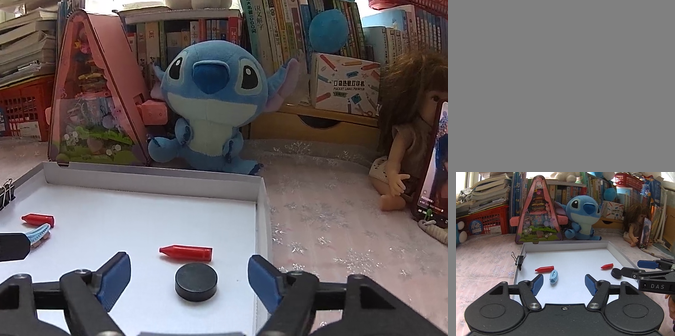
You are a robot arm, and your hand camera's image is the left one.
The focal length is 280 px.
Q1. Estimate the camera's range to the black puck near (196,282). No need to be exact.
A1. The depth is 20 centimeters.

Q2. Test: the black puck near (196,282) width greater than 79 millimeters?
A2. no

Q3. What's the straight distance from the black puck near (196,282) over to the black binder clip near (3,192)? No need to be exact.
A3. It comes to 25 centimeters.

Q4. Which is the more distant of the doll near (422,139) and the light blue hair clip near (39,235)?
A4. Probably the doll.

